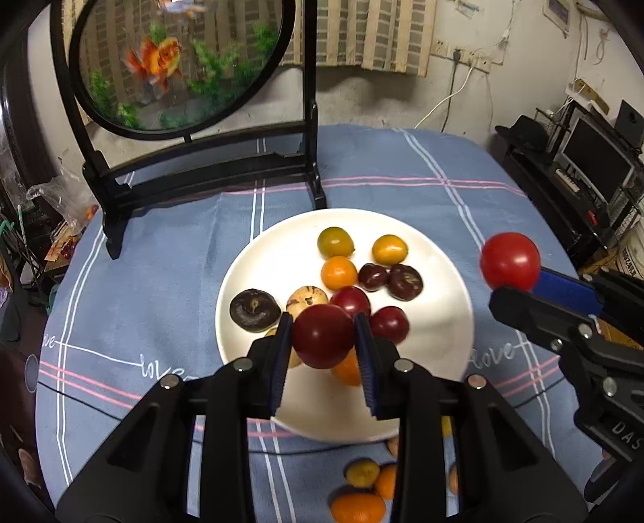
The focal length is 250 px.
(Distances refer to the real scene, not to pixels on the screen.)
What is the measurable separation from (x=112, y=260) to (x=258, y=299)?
0.269 metres

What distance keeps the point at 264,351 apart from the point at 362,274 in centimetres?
17.6

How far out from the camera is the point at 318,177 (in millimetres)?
334

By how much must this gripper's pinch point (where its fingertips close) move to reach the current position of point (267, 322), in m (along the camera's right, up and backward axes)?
(-0.051, -0.028, -0.091)

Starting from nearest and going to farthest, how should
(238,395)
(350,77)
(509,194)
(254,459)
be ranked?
(238,395), (254,459), (509,194), (350,77)

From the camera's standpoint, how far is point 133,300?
244mm

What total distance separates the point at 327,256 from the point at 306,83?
217 millimetres

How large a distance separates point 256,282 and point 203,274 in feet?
0.241

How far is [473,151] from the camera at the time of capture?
465 mm

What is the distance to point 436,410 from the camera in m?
0.053

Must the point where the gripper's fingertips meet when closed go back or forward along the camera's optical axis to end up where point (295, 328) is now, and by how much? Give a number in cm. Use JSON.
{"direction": "back", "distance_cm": 1.9}

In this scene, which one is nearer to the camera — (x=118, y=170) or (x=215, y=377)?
(x=215, y=377)

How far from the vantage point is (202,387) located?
2.74 inches

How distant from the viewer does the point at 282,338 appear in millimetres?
98

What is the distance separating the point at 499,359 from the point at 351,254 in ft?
0.714

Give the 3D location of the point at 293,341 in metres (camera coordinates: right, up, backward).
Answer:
(-0.013, -0.040, -0.110)

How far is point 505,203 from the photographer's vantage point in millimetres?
351

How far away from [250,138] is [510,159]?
116.0 cm

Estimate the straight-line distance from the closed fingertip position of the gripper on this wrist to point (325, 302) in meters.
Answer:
0.095

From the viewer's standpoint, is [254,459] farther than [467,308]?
No

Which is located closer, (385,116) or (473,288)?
(473,288)

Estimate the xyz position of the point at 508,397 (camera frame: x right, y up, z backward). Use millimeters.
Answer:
(205, -157, -178)

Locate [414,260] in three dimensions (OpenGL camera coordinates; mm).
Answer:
(110, -7, -278)

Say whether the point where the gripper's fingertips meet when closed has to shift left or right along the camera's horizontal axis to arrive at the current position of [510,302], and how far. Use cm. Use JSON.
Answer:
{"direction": "right", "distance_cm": 8.1}

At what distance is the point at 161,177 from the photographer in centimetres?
31.0

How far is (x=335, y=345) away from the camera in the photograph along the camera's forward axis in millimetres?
105

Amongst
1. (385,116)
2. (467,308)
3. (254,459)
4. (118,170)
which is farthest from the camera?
(385,116)
